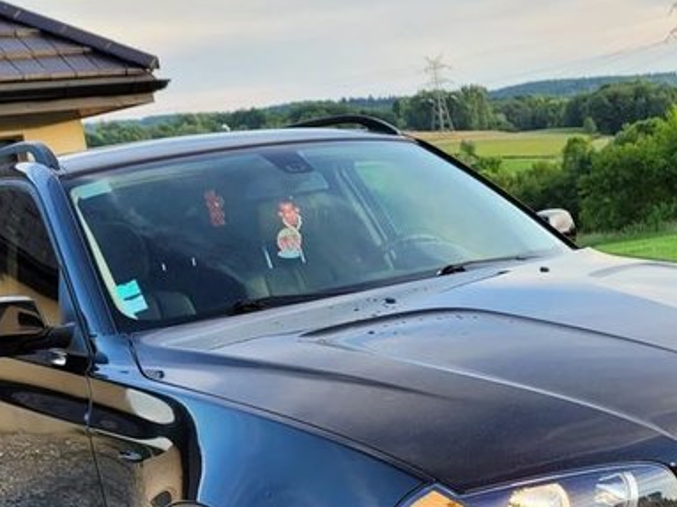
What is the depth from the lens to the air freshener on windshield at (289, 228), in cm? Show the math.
Opposite edges: (287, 200), (290, 259)
Physical span across the line of sight ≈ 18.7 cm
Apparent span = √((290 - 287)² + (259 - 200)²) = 59 px
Focal length ≈ 1160 px
Depth = focal length × physical span / apparent span = 1160 × 18.7 / 59 = 367.7 cm
